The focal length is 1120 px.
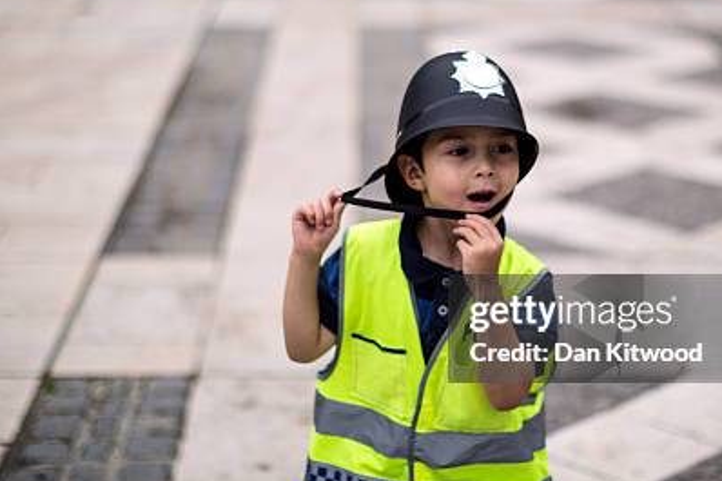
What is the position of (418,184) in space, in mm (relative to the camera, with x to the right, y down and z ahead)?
(111, -110, 2171)

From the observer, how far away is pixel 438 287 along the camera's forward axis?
2109 mm

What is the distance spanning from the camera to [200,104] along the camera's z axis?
6.67 m

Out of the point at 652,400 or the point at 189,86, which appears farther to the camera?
the point at 189,86

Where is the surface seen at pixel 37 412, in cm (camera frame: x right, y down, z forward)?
(-105, 56, 364)

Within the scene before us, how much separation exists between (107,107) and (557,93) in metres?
2.78

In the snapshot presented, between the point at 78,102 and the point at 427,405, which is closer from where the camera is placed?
the point at 427,405

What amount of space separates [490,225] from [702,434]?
2.06 metres

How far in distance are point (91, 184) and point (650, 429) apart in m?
3.04

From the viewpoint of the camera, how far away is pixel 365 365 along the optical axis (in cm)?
215

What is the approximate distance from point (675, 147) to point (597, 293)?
3561 mm

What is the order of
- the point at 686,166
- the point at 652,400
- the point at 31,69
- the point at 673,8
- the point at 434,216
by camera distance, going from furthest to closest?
1. the point at 673,8
2. the point at 31,69
3. the point at 686,166
4. the point at 652,400
5. the point at 434,216

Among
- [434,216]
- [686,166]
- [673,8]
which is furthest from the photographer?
[673,8]

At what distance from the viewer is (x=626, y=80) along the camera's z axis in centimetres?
734

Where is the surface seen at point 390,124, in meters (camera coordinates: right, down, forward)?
(0.17, -0.66, 6.37)

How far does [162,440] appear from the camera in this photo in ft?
11.6

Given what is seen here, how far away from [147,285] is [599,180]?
8.14ft

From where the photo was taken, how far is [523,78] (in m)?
7.24

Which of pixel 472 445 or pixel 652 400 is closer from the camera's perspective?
pixel 472 445

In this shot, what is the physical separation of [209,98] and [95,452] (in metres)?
3.64

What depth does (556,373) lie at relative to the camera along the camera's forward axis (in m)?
2.25

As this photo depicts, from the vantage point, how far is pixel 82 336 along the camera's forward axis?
412 centimetres

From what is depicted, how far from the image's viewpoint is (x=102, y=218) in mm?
5135
